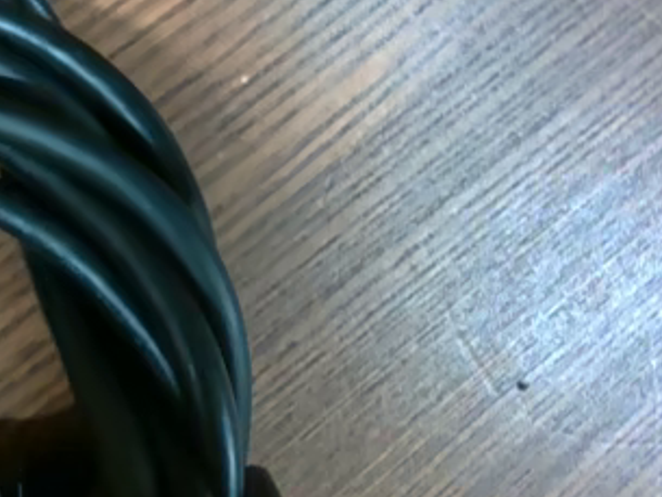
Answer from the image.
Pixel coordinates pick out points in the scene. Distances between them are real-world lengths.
Can you measure the spot at 524,482 to the spot at 79,398? No need to be exact.
Roughly 0.10 m
How far is the spot at 239,215 from where the picture was taken? No need to be exact.
Roughly 0.12 m
Which of the spot at 524,482 and the spot at 3,424 is the camera farther from?
The spot at 524,482
Depth to the spot at 350,324, please. No need to be exact.
Roughly 0.13 m
What's the 3D distance the spot at 239,215 to the spot at 350,324? No need to be exact.
Roughly 0.03 m
Say how far the spot at 593,1 is from the spot at 3,424. No need to be exact.
Roughly 0.13 m
Nearer to camera: the spot at 593,1, or the spot at 72,339?
The spot at 72,339
